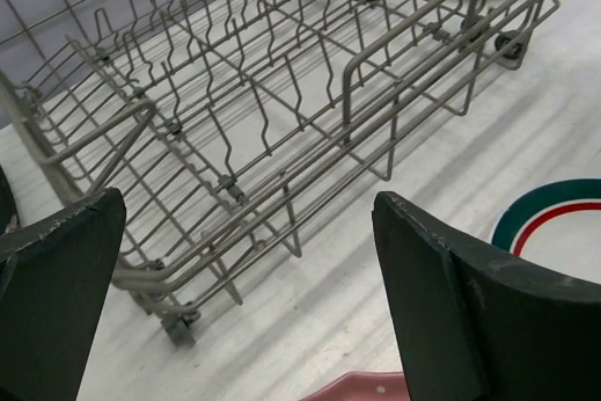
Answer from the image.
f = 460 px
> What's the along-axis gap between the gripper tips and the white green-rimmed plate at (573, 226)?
Estimated 11.2 centimetres.
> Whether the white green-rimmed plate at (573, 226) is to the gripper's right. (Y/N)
Y
